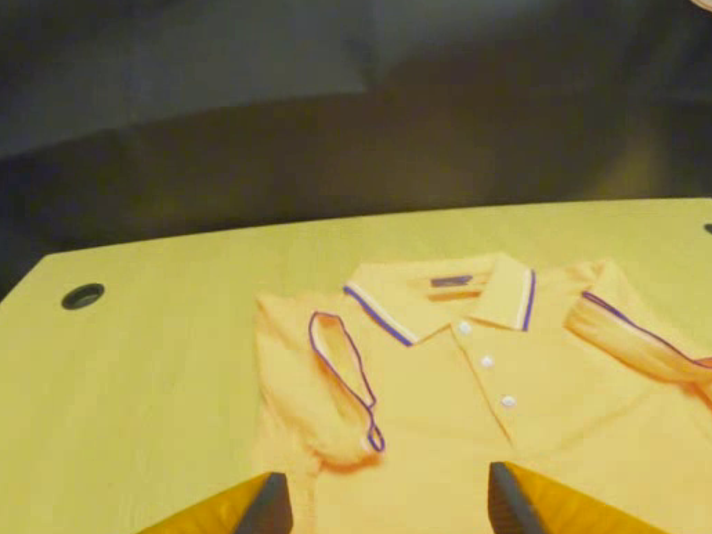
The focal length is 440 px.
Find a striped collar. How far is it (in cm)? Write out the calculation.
Location: (485, 281)
Edge pixels: (364, 307), (535, 292)
Apparent size = √((535 - 364)² + (307 - 292)²) = 172 px
Physical size ≈ 15.8 cm
Depth = focal length · physical size / apparent size = 440 · 15.8 / 172 = 40.4 cm
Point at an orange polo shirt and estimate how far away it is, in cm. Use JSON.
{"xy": [473, 360], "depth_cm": 32.4}
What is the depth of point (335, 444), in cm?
24.9
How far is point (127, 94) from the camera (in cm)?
45.9
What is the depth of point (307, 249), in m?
0.510
